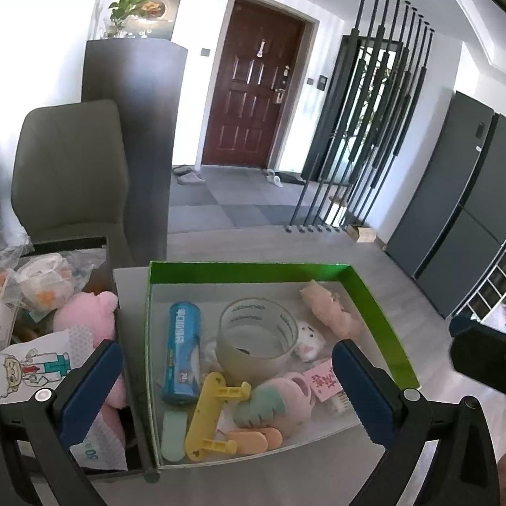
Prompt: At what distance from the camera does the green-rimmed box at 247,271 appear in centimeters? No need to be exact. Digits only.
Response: 29

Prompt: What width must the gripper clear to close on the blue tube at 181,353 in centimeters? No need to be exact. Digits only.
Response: 3

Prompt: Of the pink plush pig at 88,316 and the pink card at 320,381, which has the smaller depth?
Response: pink plush pig

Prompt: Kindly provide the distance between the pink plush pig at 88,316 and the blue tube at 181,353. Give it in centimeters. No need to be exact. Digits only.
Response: 11

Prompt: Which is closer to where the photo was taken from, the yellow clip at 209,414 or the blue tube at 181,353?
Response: yellow clip

